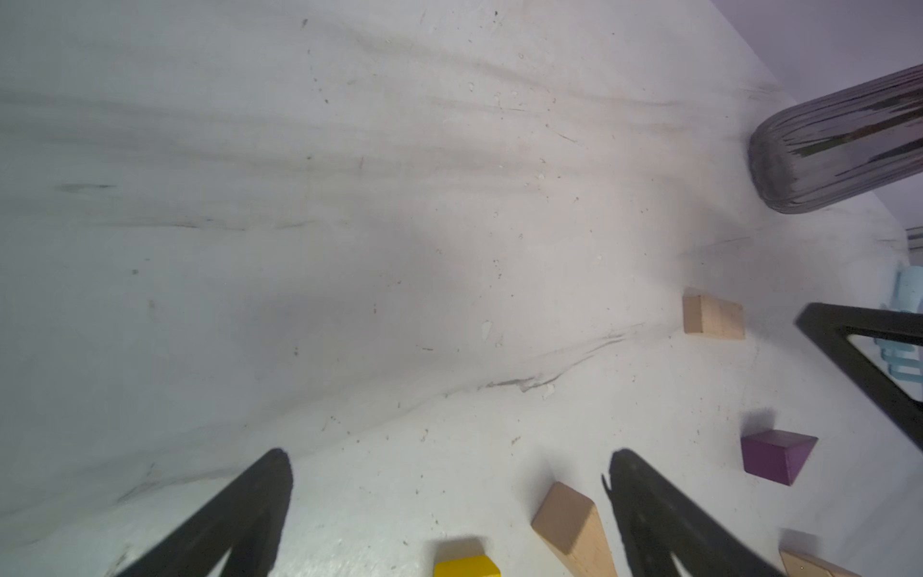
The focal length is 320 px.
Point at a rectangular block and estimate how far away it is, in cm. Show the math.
Pixel: (713, 317)
Endpoints: (714, 297), (714, 337)
Span in the image = 337 - 297 = 40 px
Real span ≈ 3.0 cm
Distance = focal length · real span / span in the image = 320 · 3.0 / 40 = 24.0 cm
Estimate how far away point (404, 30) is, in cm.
18.6
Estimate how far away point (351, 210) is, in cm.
16.0
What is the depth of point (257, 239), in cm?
14.1
